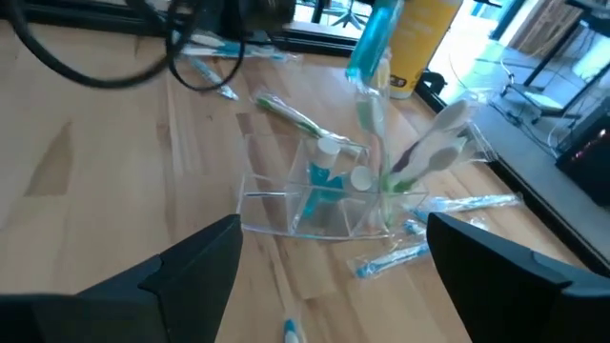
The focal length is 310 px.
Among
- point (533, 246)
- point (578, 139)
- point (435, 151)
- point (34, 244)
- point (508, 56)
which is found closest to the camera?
point (435, 151)

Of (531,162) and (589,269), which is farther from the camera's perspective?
(531,162)

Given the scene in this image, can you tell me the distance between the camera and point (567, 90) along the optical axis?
312.6 centimetres

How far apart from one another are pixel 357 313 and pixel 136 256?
199 mm

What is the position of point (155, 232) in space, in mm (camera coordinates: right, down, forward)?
(-142, 56, 280)

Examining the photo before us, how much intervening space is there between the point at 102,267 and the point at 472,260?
27.3 centimetres

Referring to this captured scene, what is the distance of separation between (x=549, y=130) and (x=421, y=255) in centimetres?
332.7

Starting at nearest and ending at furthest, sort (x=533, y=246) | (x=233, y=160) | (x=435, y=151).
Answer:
1. (x=435, y=151)
2. (x=233, y=160)
3. (x=533, y=246)

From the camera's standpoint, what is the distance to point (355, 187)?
0.277 m

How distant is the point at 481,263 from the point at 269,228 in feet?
0.840

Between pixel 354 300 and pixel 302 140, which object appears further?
pixel 302 140

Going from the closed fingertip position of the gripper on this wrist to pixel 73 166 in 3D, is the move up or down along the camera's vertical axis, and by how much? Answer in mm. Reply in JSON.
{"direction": "up", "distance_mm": 23}

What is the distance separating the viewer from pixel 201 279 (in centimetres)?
7.4

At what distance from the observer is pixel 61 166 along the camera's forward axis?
30.0cm

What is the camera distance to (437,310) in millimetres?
301

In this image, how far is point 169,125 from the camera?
384 mm

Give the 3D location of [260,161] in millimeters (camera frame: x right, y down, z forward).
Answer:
(-62, -12, 382)

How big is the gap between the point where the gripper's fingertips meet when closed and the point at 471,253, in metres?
0.043

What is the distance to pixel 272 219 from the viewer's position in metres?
0.324

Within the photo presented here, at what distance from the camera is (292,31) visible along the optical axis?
2.171ft

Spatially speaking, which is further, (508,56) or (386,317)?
(508,56)

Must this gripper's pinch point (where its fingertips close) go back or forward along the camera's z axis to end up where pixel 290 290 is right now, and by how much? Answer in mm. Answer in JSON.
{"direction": "forward", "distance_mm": 166}

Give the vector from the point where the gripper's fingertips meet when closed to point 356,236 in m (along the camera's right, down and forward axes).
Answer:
(0.040, 0.053, 0.229)

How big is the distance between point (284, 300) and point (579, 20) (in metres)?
3.686

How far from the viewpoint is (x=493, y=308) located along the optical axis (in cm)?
7.4

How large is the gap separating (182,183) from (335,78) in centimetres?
38.4

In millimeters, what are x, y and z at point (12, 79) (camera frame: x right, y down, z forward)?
(-356, -109, 365)
